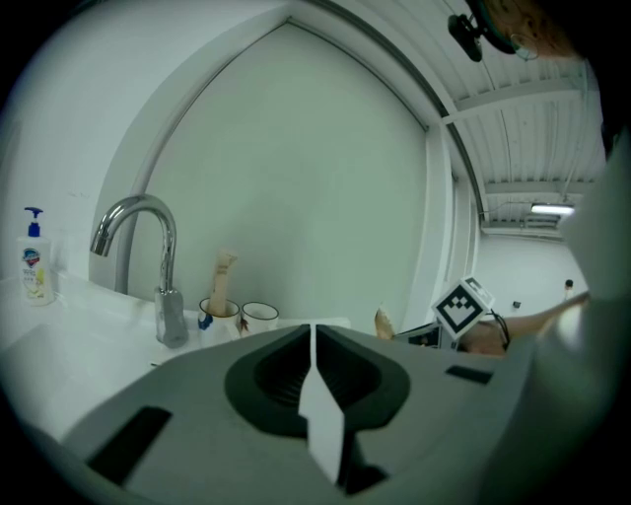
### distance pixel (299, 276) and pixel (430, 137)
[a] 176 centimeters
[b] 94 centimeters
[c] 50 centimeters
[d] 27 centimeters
a

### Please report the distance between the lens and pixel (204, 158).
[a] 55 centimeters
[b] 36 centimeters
b

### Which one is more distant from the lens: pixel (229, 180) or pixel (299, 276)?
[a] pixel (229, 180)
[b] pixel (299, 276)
b

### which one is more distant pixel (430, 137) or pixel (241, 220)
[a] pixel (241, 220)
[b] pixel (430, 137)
b

